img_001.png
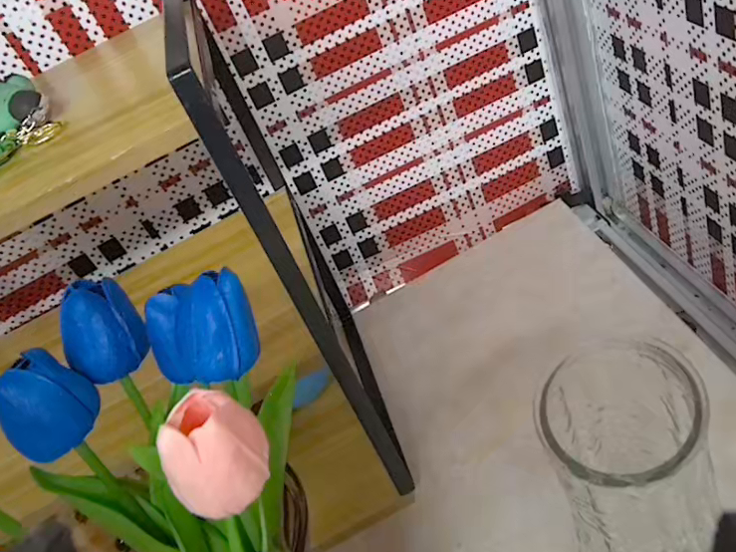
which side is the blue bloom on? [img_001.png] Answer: left
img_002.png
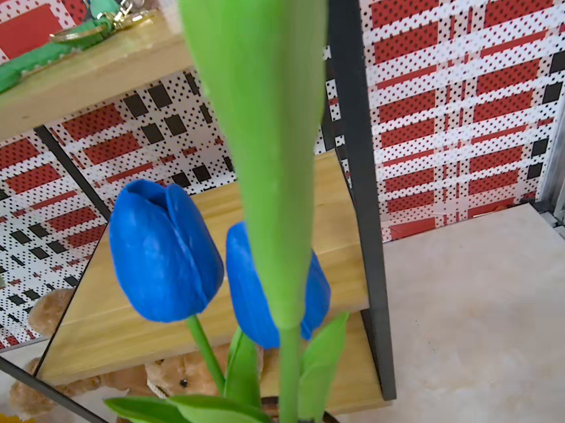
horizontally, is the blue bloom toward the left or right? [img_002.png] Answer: left
